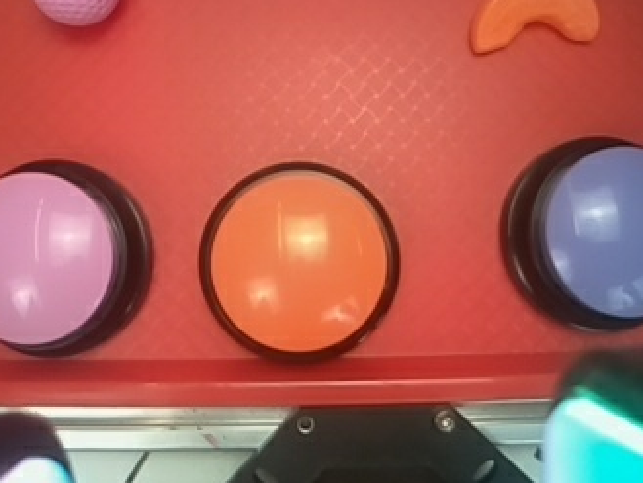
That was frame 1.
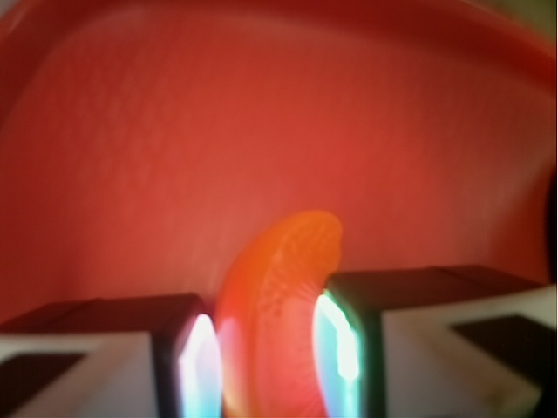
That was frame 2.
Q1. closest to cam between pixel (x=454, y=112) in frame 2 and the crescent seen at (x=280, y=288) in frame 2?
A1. The crescent seen at (x=280, y=288) in frame 2.

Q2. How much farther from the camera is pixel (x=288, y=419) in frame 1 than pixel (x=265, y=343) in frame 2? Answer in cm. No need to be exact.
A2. 22 cm.

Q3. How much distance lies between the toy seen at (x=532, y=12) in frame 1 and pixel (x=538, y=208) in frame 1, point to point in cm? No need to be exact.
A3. 10 cm.

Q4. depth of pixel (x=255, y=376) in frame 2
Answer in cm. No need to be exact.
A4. 7 cm.

